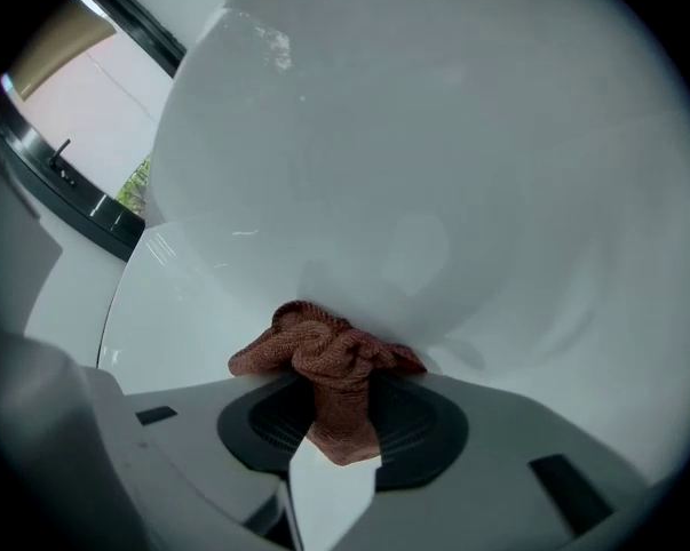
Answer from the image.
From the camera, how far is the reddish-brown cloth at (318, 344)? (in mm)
88mm.
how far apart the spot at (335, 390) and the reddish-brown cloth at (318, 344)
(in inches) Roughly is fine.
1in.
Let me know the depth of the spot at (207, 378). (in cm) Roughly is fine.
32cm.
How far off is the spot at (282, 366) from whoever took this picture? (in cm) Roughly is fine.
9cm.
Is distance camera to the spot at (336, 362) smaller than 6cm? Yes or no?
No.
